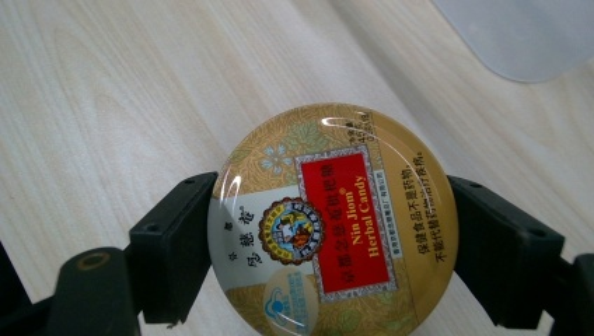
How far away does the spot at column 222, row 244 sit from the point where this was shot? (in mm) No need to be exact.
Approx. 80 mm.
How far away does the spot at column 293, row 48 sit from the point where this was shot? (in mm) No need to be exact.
Approx. 149 mm.
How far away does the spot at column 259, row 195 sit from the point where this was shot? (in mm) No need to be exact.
Approx. 80 mm.
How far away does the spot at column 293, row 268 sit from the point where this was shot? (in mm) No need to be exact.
Approx. 78 mm.
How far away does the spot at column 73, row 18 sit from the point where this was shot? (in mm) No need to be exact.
Approx. 151 mm.
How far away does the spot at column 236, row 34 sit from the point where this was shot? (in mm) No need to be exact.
Approx. 150 mm.
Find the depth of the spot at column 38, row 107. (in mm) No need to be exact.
Approx. 144 mm.
